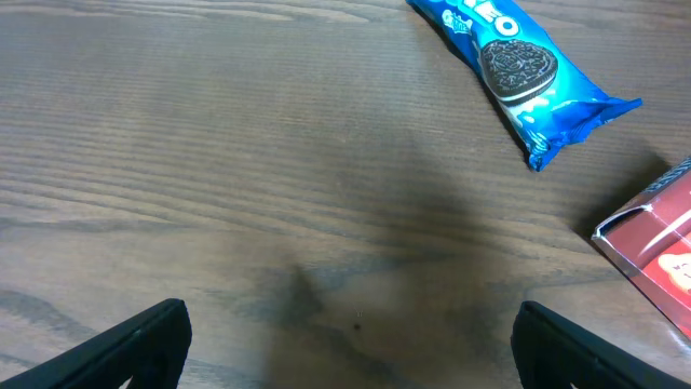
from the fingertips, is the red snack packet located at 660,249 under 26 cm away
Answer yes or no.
yes
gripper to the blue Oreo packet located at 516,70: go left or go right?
right
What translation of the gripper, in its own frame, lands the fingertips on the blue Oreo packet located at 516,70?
right by 9.3 cm, up by 4.9 cm and forward by 13.0 cm
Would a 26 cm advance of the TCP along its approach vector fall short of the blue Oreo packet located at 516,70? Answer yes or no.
no
